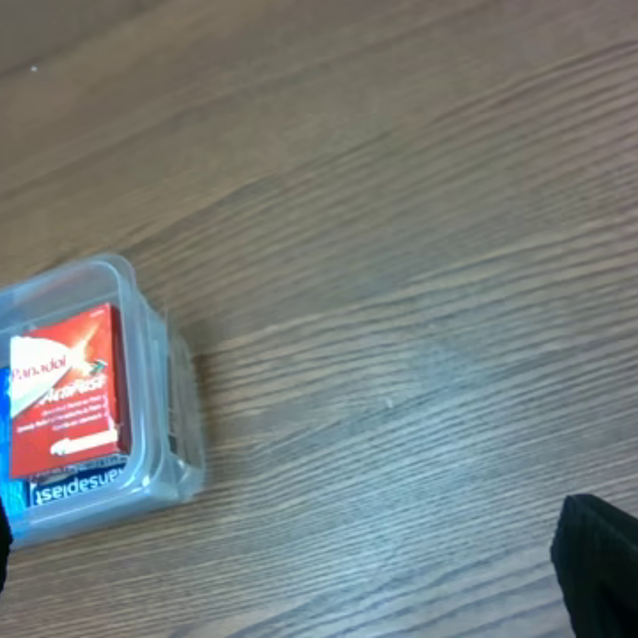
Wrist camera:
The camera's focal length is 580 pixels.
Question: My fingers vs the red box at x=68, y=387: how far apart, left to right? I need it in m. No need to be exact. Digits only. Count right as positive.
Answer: -0.11

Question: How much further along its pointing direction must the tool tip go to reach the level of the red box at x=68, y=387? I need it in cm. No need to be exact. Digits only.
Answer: 20

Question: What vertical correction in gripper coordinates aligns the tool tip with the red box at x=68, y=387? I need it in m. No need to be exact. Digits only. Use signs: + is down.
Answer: 0.10

